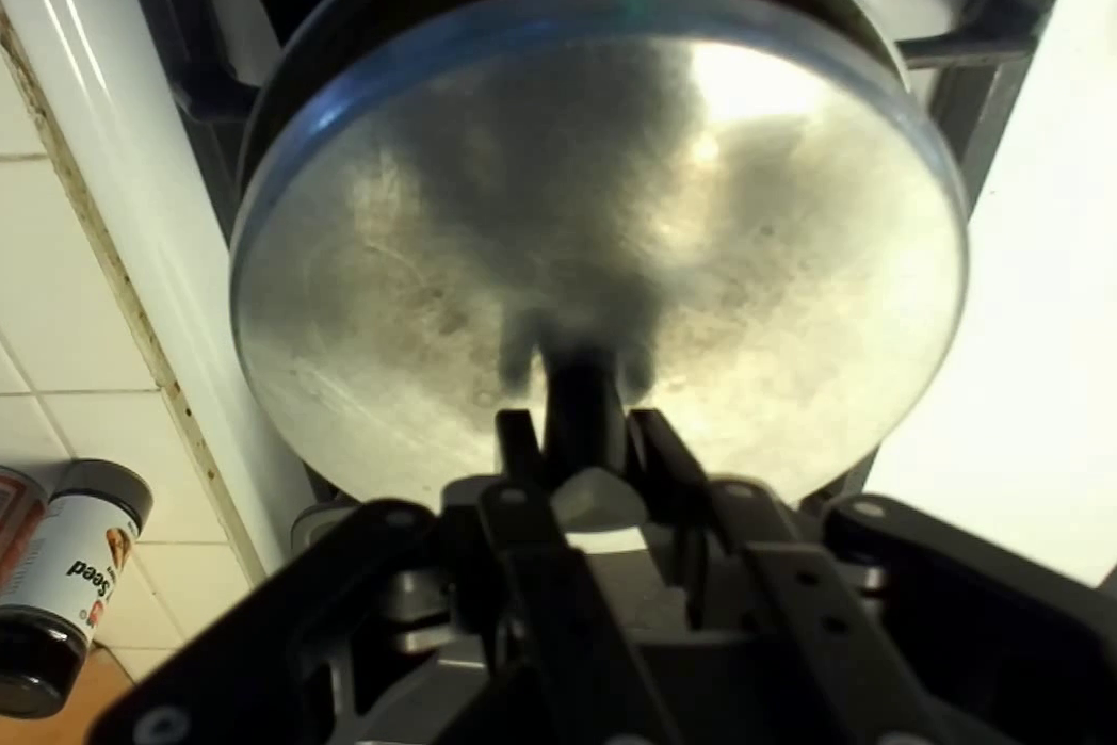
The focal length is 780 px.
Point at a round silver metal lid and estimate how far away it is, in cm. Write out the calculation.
Position in the image: (599, 254)
Edge pixels: (231, 241), (966, 241)
Size in the image = 966 - 231 = 735 px
Real size ~ 13.9 cm
Distance = focal length * real size / size in the image = 780 * 13.9 / 735 = 14.8 cm
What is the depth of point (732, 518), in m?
0.119
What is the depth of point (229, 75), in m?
0.252
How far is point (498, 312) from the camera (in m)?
0.160
